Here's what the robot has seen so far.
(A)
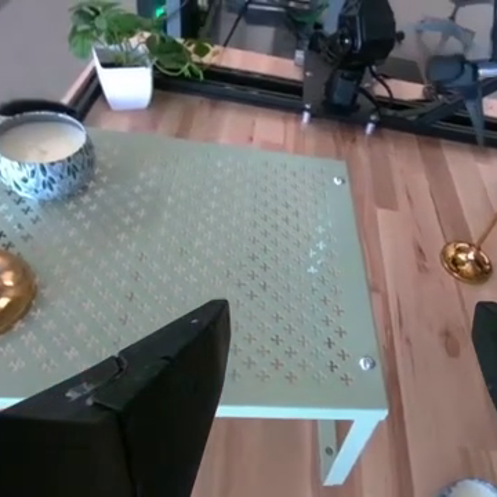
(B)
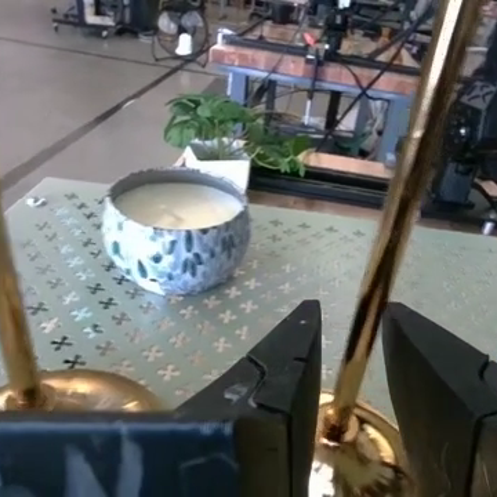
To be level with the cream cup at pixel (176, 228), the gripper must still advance 0.080 metres.
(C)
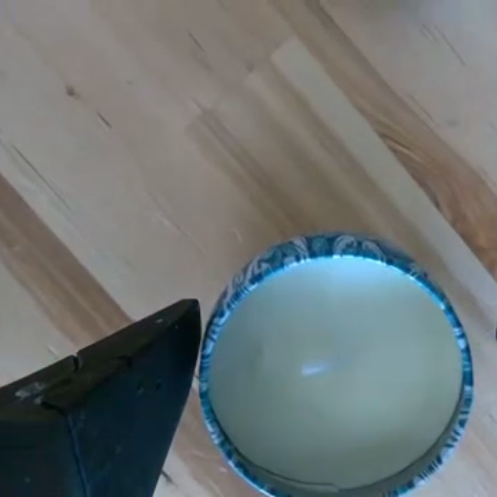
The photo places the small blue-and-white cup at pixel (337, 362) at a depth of 0.104 metres.
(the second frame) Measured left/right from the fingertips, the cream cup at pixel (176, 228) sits 0.067 metres to the left.
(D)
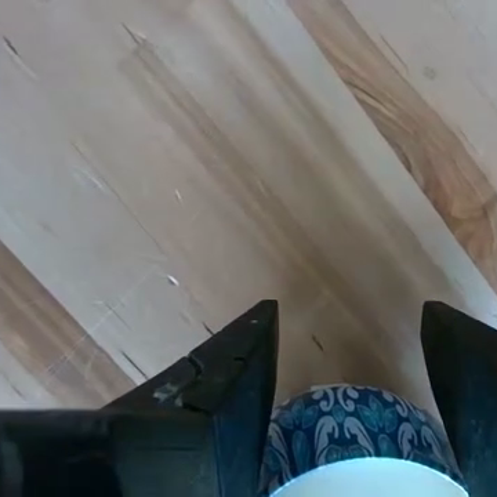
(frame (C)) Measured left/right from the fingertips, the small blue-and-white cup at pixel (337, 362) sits 0.005 metres to the left.
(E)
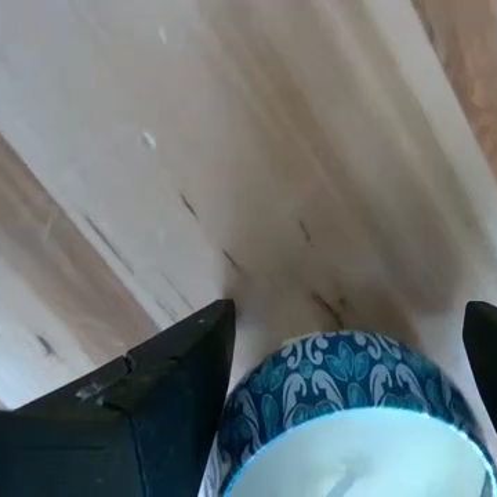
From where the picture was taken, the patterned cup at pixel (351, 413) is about 0.082 metres away.
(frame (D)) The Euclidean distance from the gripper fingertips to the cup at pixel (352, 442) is 0.031 metres.
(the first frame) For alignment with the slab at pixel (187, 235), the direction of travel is left.
